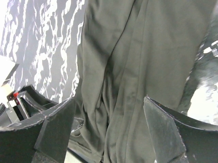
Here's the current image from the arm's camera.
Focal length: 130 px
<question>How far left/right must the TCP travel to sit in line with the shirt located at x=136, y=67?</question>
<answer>0.050 metres to the right</answer>
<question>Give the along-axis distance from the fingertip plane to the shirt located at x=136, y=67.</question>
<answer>approximately 0.096 metres</answer>
